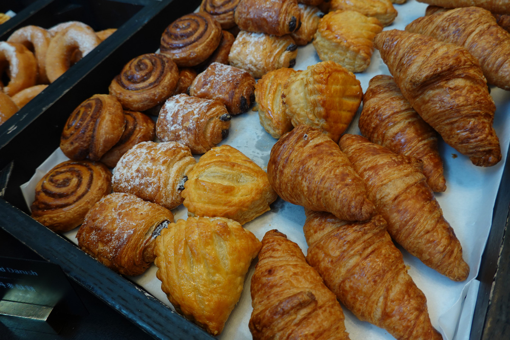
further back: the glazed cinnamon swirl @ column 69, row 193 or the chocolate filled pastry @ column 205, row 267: The glazed cinnamon swirl.
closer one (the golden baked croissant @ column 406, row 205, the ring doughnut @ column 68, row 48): The golden baked croissant.
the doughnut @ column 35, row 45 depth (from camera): 537 mm.
